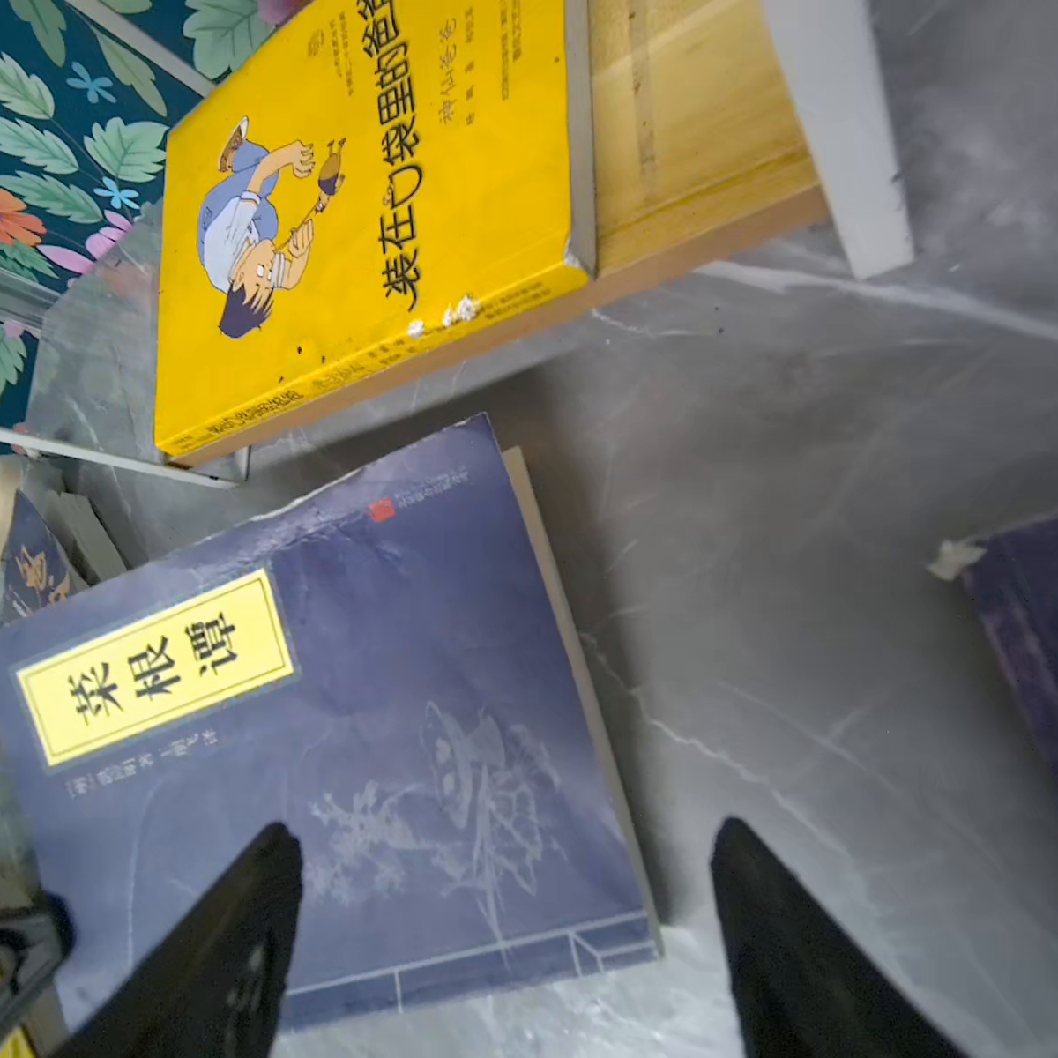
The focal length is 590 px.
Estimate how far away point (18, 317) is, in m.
0.634
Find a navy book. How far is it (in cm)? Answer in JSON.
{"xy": [332, 674], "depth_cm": 17.1}
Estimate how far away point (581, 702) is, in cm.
15.2
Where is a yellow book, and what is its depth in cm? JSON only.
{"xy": [380, 174], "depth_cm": 19.0}
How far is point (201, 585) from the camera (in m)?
0.181
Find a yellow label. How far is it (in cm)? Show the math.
Pixel: (209, 648)
Edge pixels: (138, 621), (177, 717)
Span in pixels = sqrt((177 - 138)^2 + (717 - 621)^2) = 104 px
Real span: about 3.0 cm
Distance = focal length * real span / span in pixels = 590 * 3.0 / 104 = 17.0 cm
